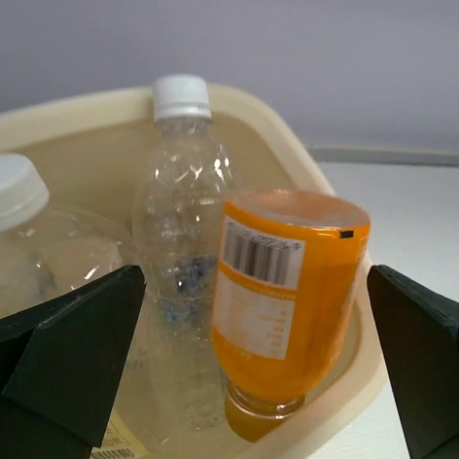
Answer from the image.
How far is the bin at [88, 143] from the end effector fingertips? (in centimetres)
I estimate 12.2 cm.

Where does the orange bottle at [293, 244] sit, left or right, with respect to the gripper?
Right.

